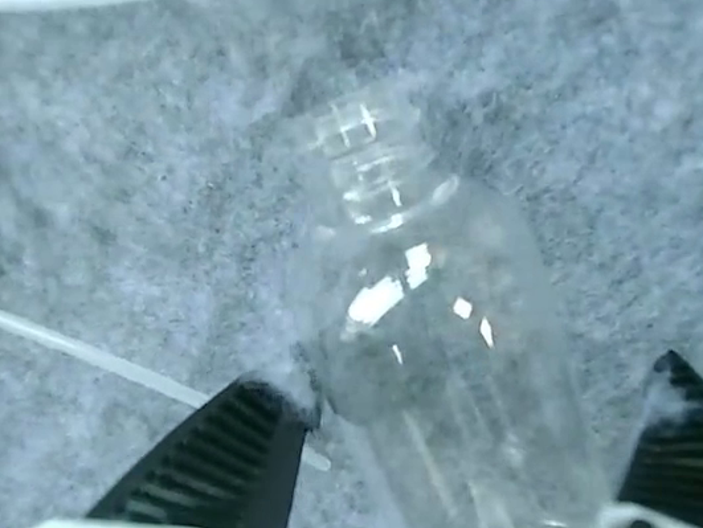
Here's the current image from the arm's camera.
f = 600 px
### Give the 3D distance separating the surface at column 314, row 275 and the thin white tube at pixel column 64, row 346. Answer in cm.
6.0 centimetres

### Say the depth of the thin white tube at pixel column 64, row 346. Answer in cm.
13.4 centimetres

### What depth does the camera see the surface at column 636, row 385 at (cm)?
12.7 centimetres

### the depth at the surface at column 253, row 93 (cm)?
10.9 centimetres

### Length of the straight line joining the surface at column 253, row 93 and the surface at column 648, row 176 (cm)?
7.4 centimetres

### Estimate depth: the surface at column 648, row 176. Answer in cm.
10.9 centimetres

